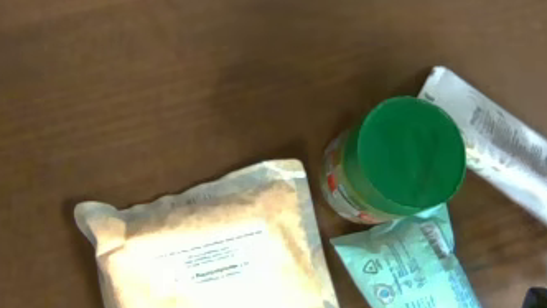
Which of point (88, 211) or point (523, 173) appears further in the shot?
point (523, 173)

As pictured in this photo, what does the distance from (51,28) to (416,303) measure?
304 mm

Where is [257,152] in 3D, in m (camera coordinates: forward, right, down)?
(0.374, -0.011, -0.001)

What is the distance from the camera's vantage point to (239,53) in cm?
38.9

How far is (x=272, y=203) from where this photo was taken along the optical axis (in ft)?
1.146

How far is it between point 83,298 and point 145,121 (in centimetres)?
12.1

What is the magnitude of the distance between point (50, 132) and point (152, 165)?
2.80 inches

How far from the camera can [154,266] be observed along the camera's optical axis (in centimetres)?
32.0

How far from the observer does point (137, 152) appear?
1.176 feet

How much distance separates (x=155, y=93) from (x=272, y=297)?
6.23 inches

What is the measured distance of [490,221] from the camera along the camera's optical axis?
1.293 feet

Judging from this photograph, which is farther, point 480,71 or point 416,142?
point 480,71

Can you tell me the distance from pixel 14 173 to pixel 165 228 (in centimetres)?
10.8

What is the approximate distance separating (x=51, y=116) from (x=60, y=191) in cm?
5.2

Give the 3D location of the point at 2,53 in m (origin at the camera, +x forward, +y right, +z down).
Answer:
(0.357, -0.186, -0.069)

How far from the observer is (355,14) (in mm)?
414

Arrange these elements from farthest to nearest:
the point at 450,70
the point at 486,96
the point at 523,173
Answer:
the point at 486,96 → the point at 450,70 → the point at 523,173

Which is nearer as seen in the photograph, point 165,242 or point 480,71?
point 165,242

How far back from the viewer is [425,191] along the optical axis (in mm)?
300

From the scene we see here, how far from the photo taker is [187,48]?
382mm

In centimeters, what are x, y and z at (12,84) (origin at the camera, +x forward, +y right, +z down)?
(35.3, -17.7, -4.7)

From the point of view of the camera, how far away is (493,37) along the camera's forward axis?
43.2 cm

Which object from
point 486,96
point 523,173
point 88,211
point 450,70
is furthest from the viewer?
point 486,96
